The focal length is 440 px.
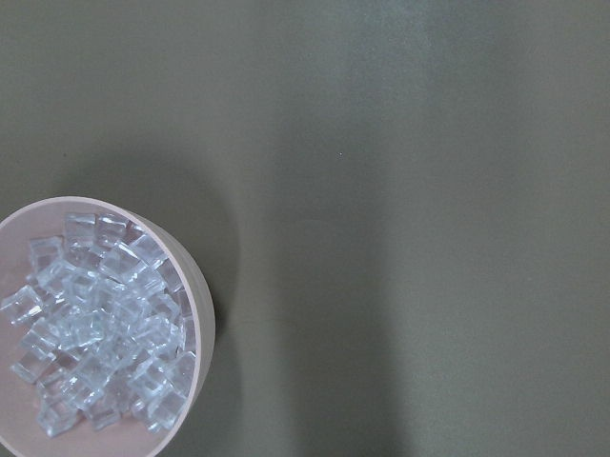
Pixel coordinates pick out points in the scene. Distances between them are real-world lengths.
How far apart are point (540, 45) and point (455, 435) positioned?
0.307 metres

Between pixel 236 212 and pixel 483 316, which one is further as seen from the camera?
pixel 236 212

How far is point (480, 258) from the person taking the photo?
1.118 ft

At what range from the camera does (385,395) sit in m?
0.357

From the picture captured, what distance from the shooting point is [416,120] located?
0.350m

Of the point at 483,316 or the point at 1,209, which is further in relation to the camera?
the point at 1,209

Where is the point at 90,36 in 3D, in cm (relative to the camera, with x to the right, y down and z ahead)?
(-20.3, -17.9, 41.2)

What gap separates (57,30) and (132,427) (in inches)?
14.53

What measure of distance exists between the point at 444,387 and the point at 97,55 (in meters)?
0.422

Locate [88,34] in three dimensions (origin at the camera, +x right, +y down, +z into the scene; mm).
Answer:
(-205, -181, 413)

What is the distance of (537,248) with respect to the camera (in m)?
0.332

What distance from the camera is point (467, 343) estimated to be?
0.344 m

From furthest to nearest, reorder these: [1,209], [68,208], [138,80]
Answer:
[1,209] > [138,80] > [68,208]

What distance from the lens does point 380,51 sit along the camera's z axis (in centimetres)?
35.6

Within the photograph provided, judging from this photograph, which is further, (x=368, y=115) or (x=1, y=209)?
(x=1, y=209)

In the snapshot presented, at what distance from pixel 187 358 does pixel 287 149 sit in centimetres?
18.5

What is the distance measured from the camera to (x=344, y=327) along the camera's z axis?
0.364m

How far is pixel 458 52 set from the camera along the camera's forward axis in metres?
0.343

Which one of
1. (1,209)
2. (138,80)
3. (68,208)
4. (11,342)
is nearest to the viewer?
(68,208)

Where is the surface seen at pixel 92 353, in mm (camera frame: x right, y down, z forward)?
(-167, 99, 344)

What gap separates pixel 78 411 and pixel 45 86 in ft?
0.988

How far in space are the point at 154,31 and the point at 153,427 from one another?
33.5cm

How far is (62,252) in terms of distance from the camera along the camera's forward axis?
35.6 centimetres
